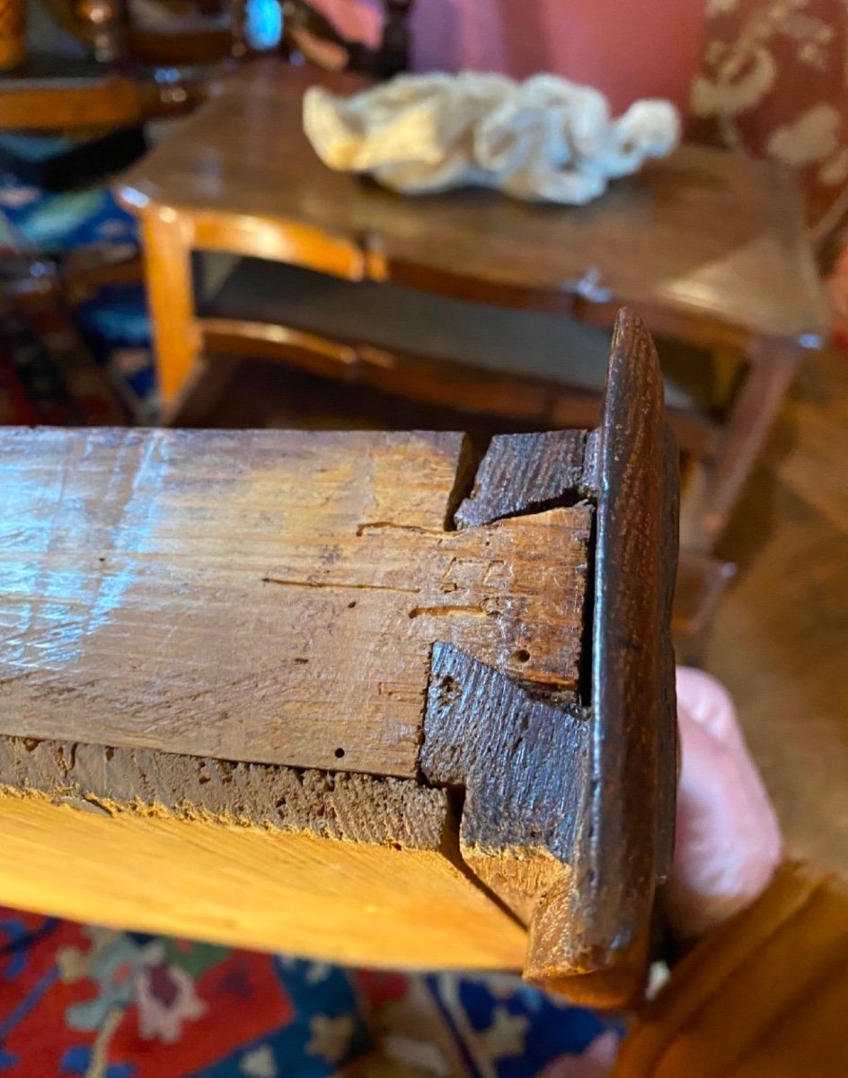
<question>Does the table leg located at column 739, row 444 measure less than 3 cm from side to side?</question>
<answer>no</answer>
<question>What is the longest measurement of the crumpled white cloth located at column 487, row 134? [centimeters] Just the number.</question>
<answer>41</answer>
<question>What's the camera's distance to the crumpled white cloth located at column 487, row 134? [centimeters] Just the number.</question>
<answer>127</answer>
